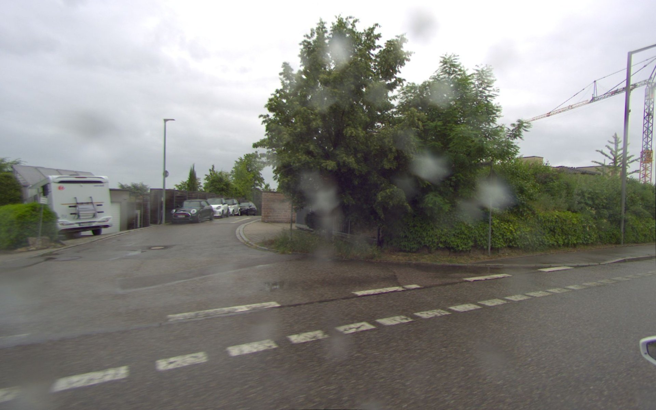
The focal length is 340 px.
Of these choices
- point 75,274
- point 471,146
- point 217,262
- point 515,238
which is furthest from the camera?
point 75,274

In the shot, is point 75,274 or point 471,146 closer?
point 471,146

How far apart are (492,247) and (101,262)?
11018 mm

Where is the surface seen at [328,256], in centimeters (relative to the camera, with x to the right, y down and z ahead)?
(-7, 135, 965)

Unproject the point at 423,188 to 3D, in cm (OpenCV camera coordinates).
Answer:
(296, -60, 1070)

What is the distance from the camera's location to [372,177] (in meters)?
9.87

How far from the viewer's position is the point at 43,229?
12.0 metres

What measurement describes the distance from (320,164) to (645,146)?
73321mm

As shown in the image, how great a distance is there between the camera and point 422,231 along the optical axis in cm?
1043

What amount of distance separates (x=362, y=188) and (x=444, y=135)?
10.2 feet

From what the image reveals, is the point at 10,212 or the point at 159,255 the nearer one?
the point at 159,255

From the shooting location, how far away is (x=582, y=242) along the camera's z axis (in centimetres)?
1316

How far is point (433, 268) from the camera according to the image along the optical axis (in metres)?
10.4

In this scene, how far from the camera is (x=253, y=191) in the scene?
4714 cm

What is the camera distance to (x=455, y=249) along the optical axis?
10589 mm

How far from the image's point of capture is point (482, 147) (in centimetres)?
1029

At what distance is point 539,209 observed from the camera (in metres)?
12.3

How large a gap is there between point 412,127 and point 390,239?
11.8 ft

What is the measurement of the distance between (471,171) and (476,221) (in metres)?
1.68

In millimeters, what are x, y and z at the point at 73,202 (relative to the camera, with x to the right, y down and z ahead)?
(-11765, -219, 15398)

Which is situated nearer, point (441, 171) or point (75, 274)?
point (441, 171)

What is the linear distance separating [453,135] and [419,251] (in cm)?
344

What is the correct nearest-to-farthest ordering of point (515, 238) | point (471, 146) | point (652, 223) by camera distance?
point (471, 146)
point (515, 238)
point (652, 223)
